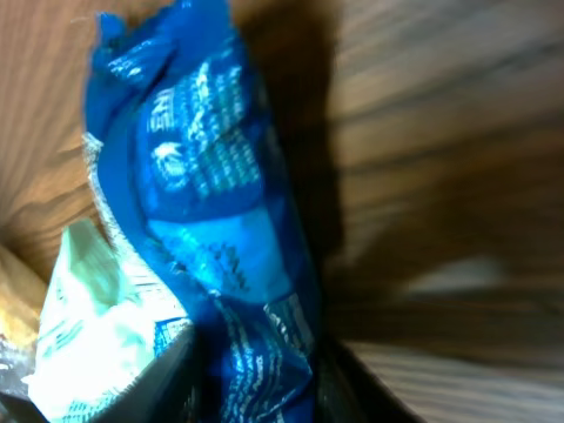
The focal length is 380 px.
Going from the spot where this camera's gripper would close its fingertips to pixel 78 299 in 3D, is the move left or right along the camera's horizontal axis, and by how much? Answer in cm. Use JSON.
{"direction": "left", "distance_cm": 6.7}

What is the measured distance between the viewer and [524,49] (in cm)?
5.4

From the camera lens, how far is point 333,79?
7.0 centimetres

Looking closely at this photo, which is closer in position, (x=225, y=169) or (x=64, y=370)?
(x=225, y=169)

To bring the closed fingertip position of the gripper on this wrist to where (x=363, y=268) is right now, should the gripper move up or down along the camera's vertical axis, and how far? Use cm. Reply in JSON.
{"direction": "up", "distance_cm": 2.2}

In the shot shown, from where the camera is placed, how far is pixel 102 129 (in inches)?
3.06

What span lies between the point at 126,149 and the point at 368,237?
5.2 centimetres

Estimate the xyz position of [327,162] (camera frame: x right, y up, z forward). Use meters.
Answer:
(0.009, 0.010, 0.079)

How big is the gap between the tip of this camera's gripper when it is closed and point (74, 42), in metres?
0.099

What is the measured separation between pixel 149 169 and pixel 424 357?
0.074 m

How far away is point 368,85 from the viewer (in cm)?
6.7

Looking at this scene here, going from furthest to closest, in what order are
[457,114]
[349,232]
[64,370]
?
1. [64,370]
2. [349,232]
3. [457,114]

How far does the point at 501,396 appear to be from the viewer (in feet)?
0.275

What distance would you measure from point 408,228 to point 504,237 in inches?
0.63

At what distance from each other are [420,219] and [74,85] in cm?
10.8

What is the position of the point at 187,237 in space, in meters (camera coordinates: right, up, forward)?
(-0.018, -0.005, 0.071)

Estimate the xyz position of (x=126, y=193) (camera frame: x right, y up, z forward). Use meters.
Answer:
(-0.031, 0.004, 0.074)

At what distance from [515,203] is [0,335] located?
24.1cm

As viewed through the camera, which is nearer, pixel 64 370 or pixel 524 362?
pixel 524 362

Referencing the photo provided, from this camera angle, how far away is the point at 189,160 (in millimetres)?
66

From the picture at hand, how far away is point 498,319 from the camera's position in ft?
0.248

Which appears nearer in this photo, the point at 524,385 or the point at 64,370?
the point at 524,385

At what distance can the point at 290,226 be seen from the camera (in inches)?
2.96

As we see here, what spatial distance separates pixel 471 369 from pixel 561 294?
2.7cm

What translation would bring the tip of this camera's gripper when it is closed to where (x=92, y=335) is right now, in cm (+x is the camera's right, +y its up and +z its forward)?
(-6.1, -1.0, 3.7)

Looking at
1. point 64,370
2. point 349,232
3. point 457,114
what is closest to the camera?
point 457,114

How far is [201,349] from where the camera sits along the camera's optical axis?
0.081 meters
